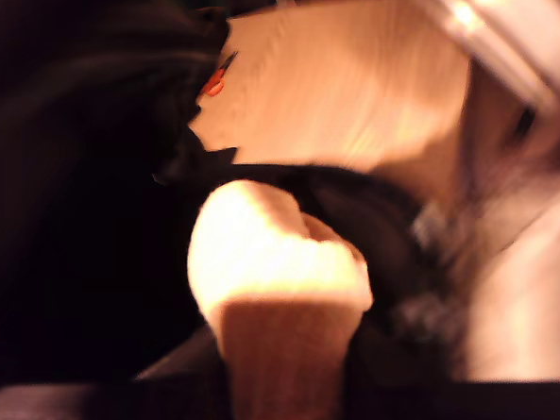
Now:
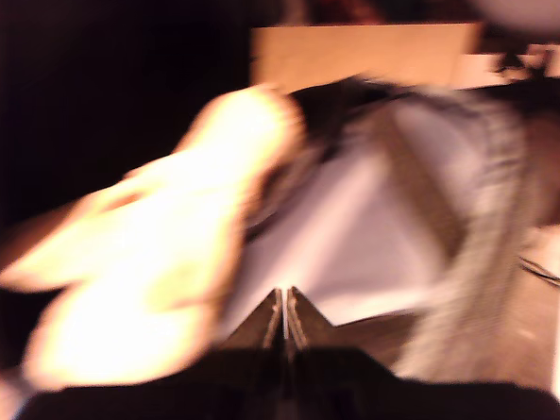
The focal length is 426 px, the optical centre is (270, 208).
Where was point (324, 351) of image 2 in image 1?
on the gripper
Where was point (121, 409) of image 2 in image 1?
on the gripper
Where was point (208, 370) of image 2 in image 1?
on the gripper
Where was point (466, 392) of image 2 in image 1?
on the gripper
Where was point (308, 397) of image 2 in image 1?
on the gripper
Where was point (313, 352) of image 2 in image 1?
on the gripper
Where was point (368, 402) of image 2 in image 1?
on the gripper
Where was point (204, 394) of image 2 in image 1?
on the gripper
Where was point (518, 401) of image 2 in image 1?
on the gripper
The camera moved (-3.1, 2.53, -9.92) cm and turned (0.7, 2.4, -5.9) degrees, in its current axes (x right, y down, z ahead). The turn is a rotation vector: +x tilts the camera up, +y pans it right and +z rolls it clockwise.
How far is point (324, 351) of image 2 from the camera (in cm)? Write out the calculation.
In image 1: it moves with the camera, so can't triangulate
Depth by eye ≈ 9.1 cm
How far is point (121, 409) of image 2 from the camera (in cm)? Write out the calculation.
In image 1: it moves with the camera, so can't triangulate
Depth by eye ≈ 5.5 cm
